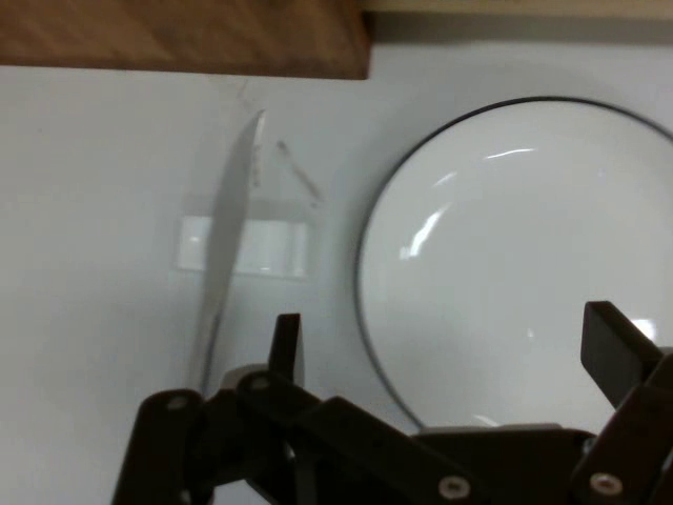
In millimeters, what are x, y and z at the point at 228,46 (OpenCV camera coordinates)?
(-58, -109, 339)

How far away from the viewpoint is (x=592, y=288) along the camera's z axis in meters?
0.33

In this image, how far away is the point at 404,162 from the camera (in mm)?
323

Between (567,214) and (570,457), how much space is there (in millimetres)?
247

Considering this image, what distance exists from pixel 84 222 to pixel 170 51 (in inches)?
4.51

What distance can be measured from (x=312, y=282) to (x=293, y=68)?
4.77 inches

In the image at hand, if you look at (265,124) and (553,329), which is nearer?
(553,329)

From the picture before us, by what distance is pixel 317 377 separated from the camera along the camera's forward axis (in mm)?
348

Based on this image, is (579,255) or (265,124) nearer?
(579,255)

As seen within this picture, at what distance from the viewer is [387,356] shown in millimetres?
323

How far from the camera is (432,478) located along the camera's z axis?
0.307 ft

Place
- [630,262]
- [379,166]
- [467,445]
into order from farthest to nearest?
[379,166] → [630,262] → [467,445]

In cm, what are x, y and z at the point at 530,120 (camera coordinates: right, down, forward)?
(9.8, -6.7, 32.6)

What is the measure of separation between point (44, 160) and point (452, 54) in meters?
0.25

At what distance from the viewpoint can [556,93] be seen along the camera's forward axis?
35.2cm

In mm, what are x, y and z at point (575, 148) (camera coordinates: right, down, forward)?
(122, -53, 328)

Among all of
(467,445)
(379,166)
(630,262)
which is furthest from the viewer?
(379,166)

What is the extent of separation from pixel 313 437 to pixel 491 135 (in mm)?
254

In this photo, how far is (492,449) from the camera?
0.11 m

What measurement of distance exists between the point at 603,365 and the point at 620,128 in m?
0.19

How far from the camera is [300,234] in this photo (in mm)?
344

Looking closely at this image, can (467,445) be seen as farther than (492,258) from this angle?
No

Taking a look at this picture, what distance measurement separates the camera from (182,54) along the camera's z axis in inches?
14.05
